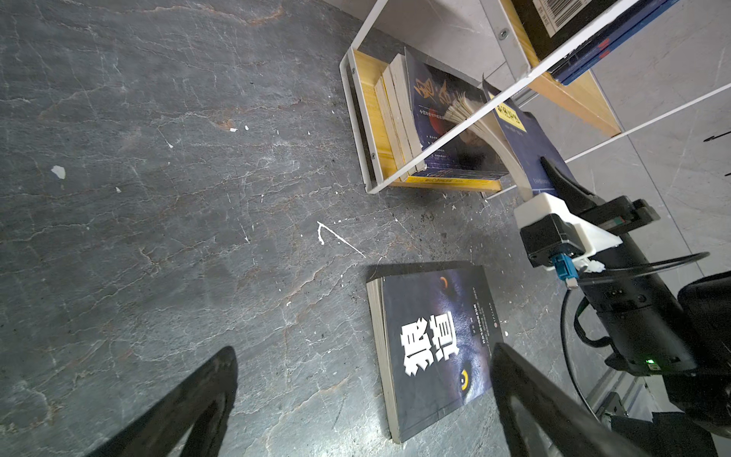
Operator: Suppose a robot must pull the white frame bar located at (562, 54), not push it, so it lines up with the image centre. Which side of the white frame bar located at (562, 54) should the gripper hold, right or left?
Robot: left
Operator: In a horizontally flipped copy of this image, which side of the darker book located at (432, 311) would the white frame bar located at (562, 54) be on, right or left?
Robot: left
